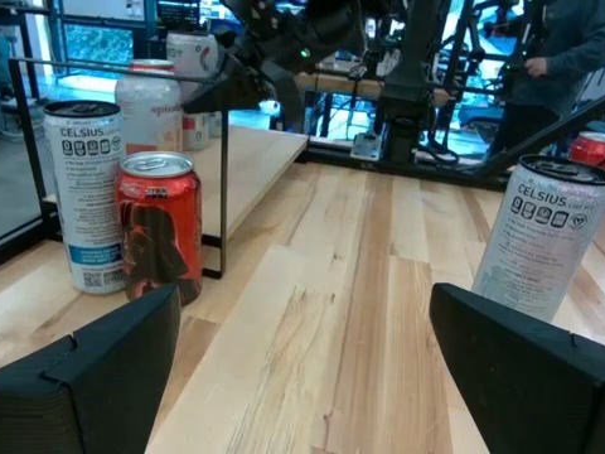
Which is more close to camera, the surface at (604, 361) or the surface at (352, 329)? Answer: the surface at (604, 361)
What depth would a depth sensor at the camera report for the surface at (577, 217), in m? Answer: 0.270 metres
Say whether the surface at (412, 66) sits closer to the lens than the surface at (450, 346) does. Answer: nope
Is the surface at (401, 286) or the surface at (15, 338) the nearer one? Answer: the surface at (15, 338)
